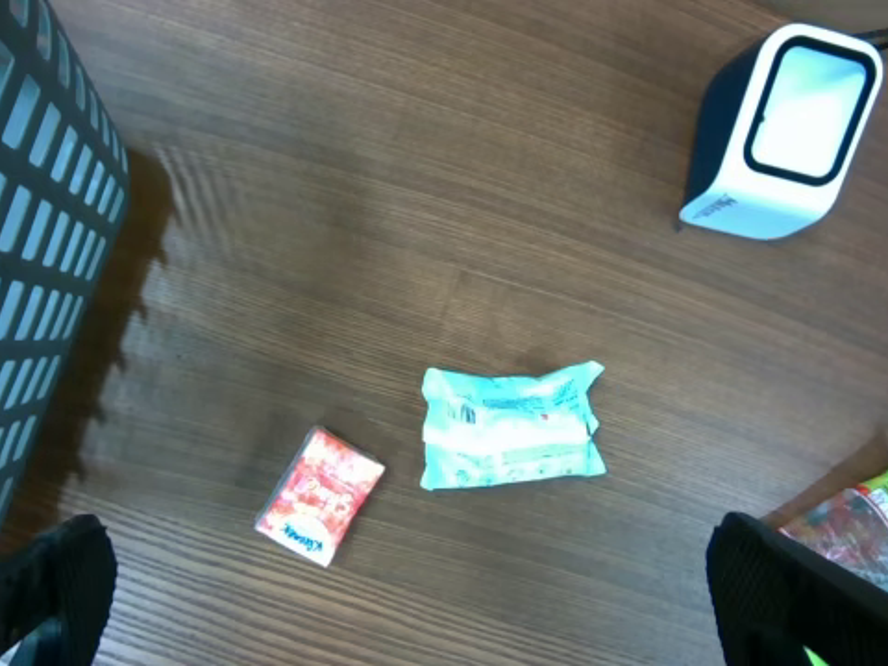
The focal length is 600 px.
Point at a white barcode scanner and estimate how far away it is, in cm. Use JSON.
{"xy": [792, 93], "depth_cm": 38.2}
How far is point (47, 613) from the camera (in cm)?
7.9
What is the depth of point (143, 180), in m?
0.40
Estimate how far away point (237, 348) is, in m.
0.40
